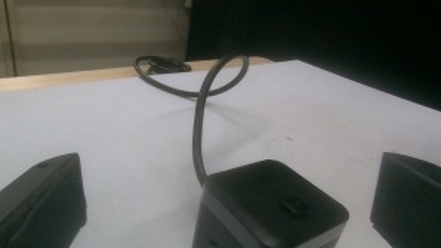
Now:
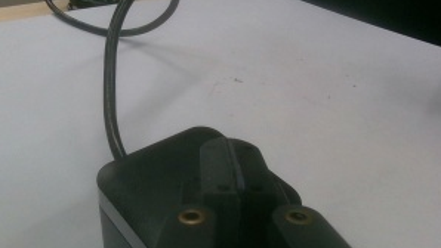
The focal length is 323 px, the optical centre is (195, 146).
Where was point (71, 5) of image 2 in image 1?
[150, 70]
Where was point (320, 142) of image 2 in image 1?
[362, 192]
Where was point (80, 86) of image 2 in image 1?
[164, 131]
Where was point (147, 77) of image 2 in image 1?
[215, 129]
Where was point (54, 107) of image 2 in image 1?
[145, 144]
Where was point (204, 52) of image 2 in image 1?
[261, 114]
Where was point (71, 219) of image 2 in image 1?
[164, 224]
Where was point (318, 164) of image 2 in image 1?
[361, 209]
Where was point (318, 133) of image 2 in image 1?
[361, 185]
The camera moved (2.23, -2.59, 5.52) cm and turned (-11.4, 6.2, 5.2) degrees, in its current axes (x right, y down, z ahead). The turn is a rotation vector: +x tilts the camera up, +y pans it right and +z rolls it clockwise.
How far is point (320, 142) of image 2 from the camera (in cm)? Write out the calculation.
Same point in image 1: (362, 192)
Lens distortion: small
Without the rotation = (362, 192) rotated by (11.4, -6.2, -5.2) degrees = (320, 114)
Parallax in y = 114 − 142 = -28 px
Pixels from centre = 114 − 146 = -32 px
Depth = (focal length × move down − pixels from centre × move ahead) ÷ parallax = (323 × (-2.59) − (-32) × 5.52) ÷ (-28) = (-836.57 − (-176.64)) ÷ (-28) = -659.93 ÷ (-28) = 23.6 cm
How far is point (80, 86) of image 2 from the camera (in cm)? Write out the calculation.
Same point in image 1: (164, 131)
Lens distortion: small
Without the rotation = (164, 131) rotated by (11.4, -6.2, -5.2) degrees = (122, 69)
Parallax in x = 122 − 80 = 42 px
Pixels from centre = 122 − 195 = -73 px
Depth = (focal length × move right − pixels from centre × move ahead) ÷ parallax = (323 × 2.23 − (-73) × 5.52) ÷ 42 = (720.29 − (-402.96)) ÷ 42 = 1123.25 ÷ 42 = 26.7 cm
